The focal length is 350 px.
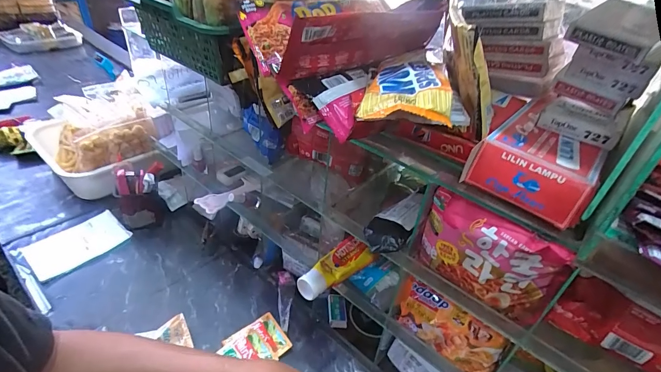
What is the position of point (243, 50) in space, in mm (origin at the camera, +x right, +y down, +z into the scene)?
(-105, -164, 415)

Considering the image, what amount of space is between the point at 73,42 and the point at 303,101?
176.3 cm

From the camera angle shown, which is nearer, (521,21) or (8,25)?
(521,21)

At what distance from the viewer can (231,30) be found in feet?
1.390

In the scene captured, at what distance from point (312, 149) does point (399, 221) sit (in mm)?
176

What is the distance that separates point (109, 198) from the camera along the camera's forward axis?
2.528 feet

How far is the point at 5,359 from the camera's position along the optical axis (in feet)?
0.875

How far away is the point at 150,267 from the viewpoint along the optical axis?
661 mm

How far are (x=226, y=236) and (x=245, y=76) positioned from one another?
39.7 cm

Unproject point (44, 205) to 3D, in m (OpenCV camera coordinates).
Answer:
(-0.629, 0.042, 0.760)

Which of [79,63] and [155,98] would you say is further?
[79,63]

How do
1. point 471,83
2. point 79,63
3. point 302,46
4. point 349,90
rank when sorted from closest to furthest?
point 471,83
point 302,46
point 349,90
point 79,63

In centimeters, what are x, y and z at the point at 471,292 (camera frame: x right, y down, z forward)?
(14.3, 10.7, 35.4)

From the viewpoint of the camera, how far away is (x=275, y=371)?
1.113ft

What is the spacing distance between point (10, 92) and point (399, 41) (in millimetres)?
1372

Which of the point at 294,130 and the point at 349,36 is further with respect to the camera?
the point at 294,130

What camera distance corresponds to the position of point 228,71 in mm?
447

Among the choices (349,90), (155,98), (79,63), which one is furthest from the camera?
(79,63)

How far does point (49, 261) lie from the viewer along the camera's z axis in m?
0.661

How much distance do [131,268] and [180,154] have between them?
23.6cm

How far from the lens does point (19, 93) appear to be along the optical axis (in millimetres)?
1173

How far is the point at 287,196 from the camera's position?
2.162 ft

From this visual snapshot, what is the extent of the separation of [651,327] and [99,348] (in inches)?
20.21
